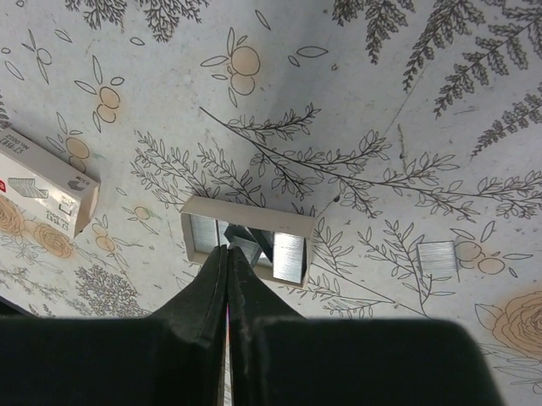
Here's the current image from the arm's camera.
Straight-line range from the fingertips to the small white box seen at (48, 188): 92 mm.
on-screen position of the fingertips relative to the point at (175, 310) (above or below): Above.
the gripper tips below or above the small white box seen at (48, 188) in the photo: Below.
